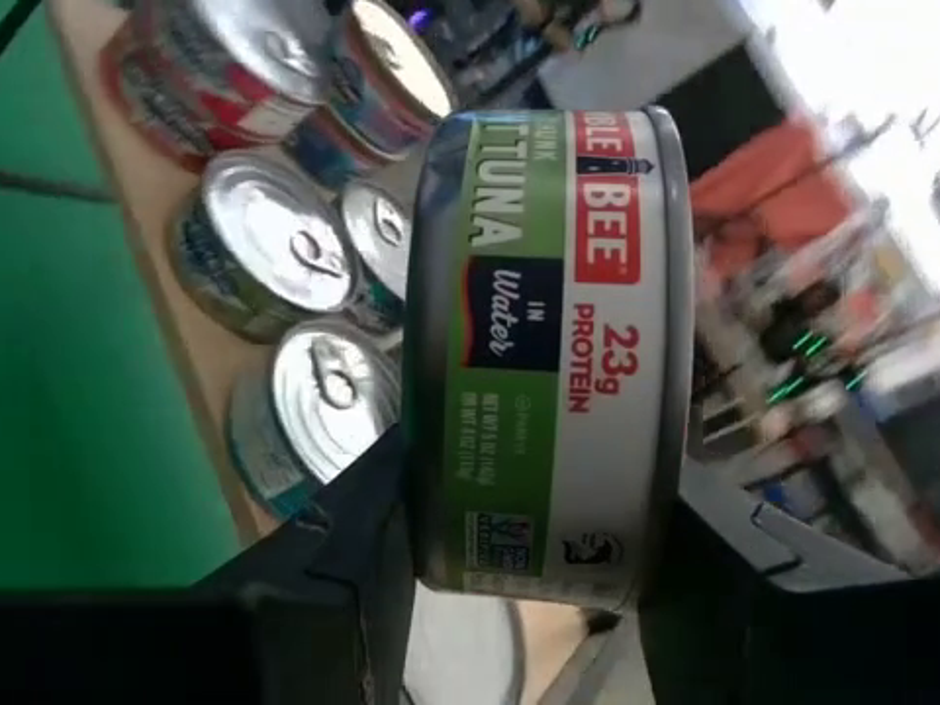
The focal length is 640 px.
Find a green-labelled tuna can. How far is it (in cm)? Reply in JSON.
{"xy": [549, 343], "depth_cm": 7.5}
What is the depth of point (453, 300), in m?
0.077
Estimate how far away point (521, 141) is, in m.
0.088
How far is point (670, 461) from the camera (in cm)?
7.7
